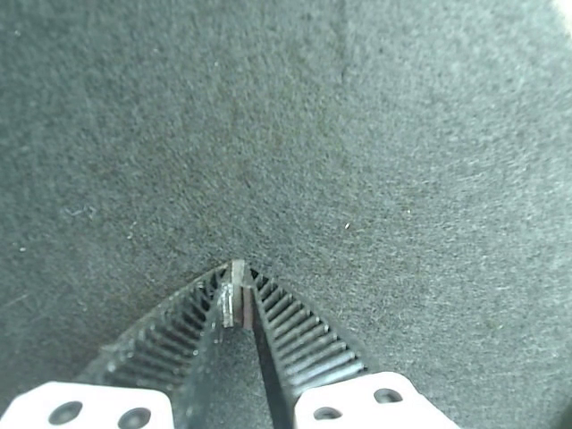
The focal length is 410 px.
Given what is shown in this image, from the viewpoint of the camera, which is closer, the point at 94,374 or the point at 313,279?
the point at 94,374

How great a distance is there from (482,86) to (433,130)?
1.8 cm

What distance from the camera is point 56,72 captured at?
0.107 meters

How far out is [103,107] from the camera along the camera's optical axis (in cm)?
10.9

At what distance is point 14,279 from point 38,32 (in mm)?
68

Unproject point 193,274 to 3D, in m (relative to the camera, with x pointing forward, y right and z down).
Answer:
(0.121, -0.025, 0.020)

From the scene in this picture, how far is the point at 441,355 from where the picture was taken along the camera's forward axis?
5.35 inches

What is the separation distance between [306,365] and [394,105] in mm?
75

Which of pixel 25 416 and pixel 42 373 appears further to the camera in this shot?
pixel 42 373

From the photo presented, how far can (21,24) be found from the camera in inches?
4.13

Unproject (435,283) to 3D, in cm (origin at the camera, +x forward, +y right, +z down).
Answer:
(13.0, 5.1, 2.4)

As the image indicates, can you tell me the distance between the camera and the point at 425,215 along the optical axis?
0.125m

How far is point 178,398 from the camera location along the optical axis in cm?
7.5

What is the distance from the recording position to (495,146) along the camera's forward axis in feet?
0.403

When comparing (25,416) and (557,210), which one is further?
(557,210)

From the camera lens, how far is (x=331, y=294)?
127 mm

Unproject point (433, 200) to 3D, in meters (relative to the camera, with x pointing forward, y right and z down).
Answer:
(0.124, 0.048, -0.002)

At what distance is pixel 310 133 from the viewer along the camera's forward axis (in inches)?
4.56

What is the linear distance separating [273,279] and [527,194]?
84 millimetres

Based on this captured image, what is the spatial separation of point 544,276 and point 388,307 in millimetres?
53

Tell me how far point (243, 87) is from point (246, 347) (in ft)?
0.253
